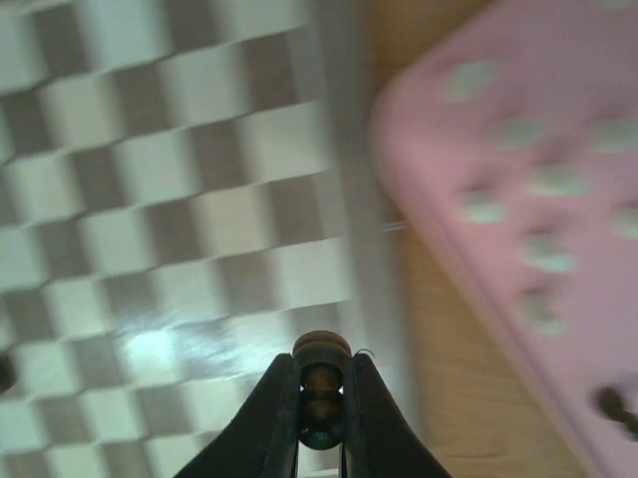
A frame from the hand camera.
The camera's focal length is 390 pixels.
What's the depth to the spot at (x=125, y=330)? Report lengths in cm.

around 19.6 centimeters

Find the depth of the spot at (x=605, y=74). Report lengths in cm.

around 17.8 centimeters

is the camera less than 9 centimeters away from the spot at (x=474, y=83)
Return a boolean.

false

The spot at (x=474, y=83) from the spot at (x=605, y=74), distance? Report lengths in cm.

around 6.0 centimeters

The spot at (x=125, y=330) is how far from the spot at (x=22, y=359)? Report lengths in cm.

around 6.2 centimeters

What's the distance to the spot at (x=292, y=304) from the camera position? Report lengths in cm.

around 18.9 centimeters

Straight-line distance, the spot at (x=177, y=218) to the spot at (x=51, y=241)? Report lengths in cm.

around 6.6 centimeters

